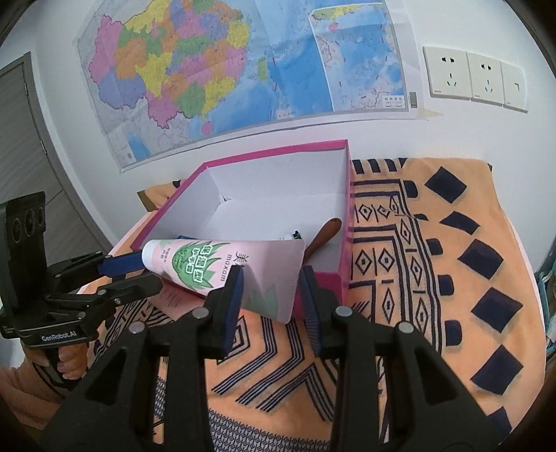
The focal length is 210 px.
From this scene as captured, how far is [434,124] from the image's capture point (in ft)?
0.826

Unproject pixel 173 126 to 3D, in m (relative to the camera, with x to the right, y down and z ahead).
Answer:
(-0.237, -0.227, 0.457)

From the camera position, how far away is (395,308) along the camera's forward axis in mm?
192

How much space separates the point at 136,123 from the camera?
19.39 inches

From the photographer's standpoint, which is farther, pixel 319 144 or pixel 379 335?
pixel 319 144

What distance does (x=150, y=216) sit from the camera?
1.904 feet

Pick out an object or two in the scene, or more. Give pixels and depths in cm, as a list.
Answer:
- tube [222, 264]: 13.3 cm
- brown wooden handle [327, 231]: 30.0 cm
- box [271, 151]: 35.6 cm
- orange cloth [434, 278]: 19.6 cm

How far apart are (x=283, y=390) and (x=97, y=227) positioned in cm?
155.3

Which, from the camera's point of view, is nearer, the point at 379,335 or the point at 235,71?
the point at 379,335

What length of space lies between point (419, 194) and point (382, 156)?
9.5 cm

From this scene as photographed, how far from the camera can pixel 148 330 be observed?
2.45 inches

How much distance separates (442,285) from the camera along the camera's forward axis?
185 millimetres

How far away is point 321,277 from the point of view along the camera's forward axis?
0.495ft

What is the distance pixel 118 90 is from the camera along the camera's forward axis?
1.411 feet

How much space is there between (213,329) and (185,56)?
1.576 feet

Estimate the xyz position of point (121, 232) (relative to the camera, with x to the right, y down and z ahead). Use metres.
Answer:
(-0.937, 0.092, 1.117)

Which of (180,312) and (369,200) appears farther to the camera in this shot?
(369,200)

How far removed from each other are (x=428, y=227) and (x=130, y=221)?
1172 millimetres
